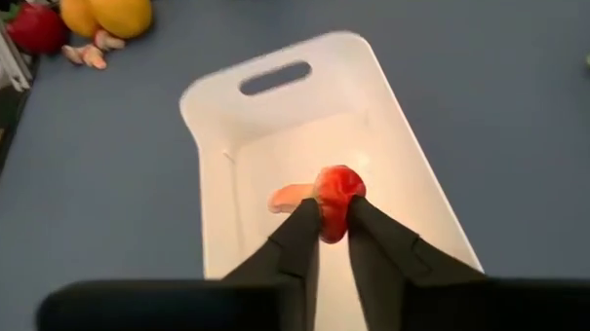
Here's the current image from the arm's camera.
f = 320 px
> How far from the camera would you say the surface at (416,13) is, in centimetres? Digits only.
32.4
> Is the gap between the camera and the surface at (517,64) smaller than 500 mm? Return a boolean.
True
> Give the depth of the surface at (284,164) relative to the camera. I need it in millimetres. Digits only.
274
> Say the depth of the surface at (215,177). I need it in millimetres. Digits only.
239
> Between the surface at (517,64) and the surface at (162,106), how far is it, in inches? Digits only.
13.9
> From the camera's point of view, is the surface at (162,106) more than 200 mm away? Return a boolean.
True
